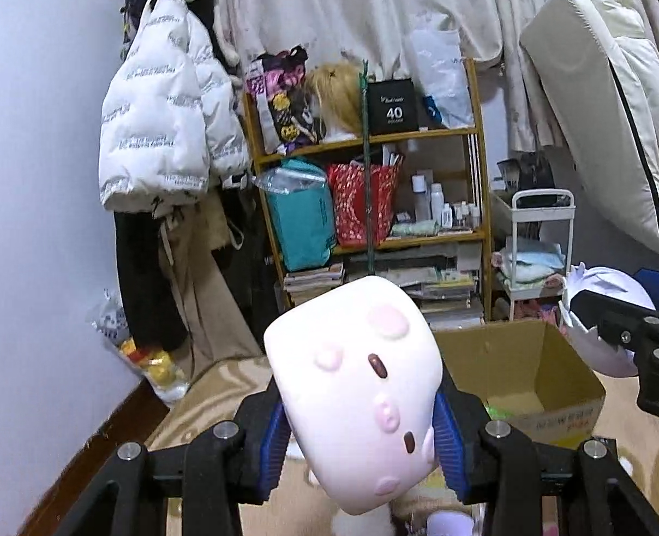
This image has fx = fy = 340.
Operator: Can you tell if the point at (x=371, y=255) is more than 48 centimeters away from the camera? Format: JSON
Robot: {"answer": true}
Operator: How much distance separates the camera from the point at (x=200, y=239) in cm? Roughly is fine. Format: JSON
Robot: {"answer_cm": 102}
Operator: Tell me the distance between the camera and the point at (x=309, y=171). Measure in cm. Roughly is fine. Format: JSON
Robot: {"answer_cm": 97}
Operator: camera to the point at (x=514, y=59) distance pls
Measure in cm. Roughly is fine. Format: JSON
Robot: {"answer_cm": 86}
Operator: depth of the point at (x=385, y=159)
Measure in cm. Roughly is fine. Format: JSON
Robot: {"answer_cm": 94}
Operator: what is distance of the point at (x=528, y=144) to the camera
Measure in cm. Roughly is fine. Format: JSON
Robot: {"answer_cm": 95}
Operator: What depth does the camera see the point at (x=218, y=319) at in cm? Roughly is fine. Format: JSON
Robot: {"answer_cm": 108}
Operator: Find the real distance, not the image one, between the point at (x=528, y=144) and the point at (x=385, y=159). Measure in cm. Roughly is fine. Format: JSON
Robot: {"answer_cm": 53}
